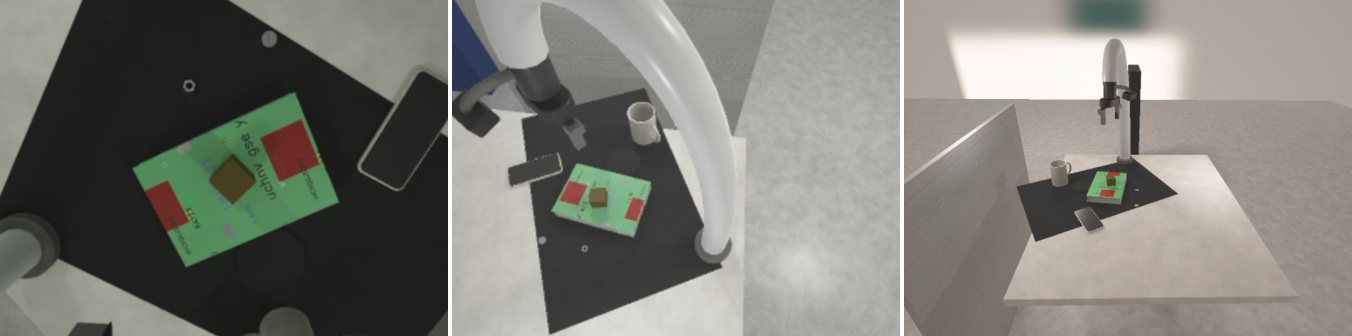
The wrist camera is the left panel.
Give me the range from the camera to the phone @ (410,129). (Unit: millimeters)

about 415 mm

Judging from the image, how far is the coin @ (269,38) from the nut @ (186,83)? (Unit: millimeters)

about 114 mm

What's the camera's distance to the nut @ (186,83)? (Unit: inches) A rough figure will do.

about 16 in

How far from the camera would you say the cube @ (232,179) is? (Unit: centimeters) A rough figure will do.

about 37 cm

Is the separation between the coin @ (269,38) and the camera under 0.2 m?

nope

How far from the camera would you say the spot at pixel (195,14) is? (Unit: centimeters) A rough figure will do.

about 40 cm

